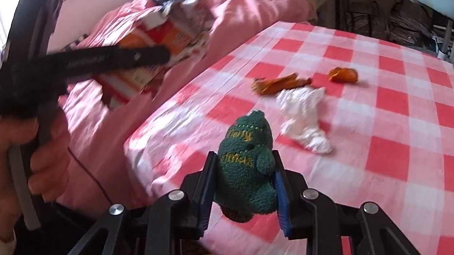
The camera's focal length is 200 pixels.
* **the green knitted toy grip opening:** 31 mm
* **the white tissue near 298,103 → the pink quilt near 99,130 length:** 313 mm
